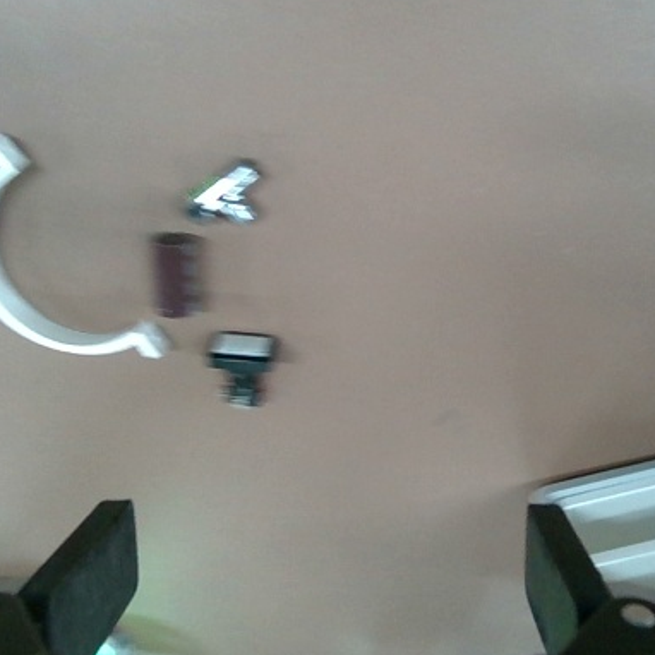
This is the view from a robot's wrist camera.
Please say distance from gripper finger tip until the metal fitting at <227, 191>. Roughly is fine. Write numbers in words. Fourteen inches
